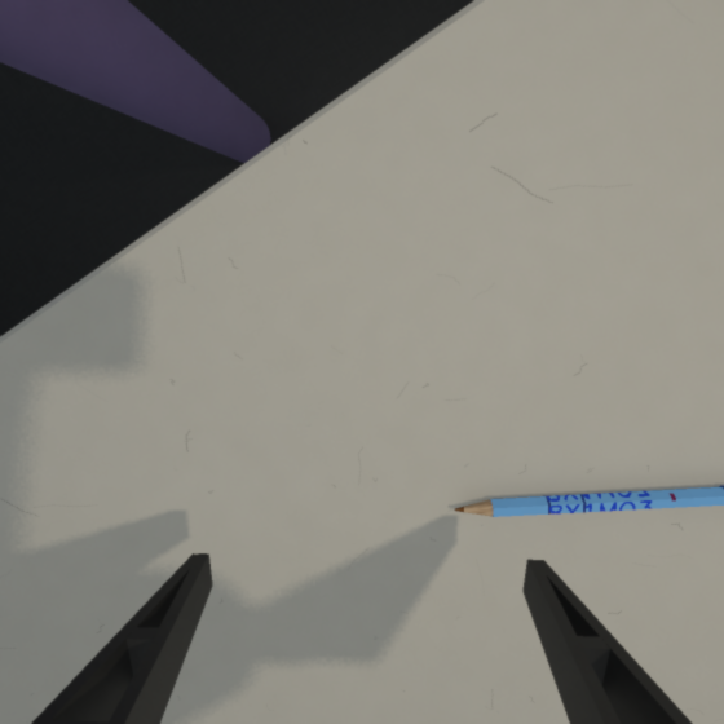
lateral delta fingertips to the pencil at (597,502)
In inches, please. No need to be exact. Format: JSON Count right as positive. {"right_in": 3}
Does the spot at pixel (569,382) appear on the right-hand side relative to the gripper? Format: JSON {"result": true}
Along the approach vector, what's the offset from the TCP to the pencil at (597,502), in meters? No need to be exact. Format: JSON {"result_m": 0.03}
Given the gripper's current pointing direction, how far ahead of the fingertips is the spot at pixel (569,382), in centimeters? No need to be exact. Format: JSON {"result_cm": 4}
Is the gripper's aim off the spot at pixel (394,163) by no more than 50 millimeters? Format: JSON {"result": false}
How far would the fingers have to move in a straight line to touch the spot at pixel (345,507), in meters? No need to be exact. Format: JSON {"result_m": 0.04}
